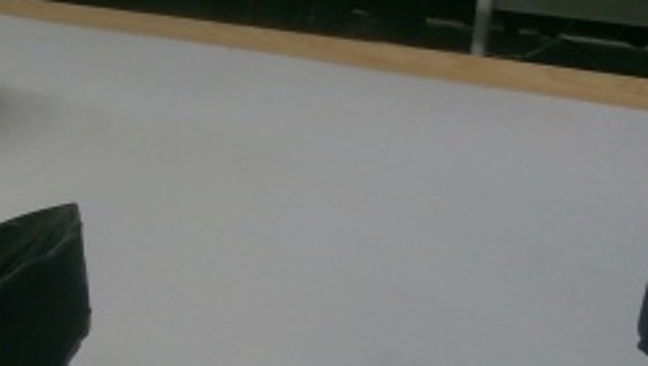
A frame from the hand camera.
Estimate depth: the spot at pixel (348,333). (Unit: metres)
~0.217 m.
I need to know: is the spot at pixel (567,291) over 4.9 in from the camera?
Yes.
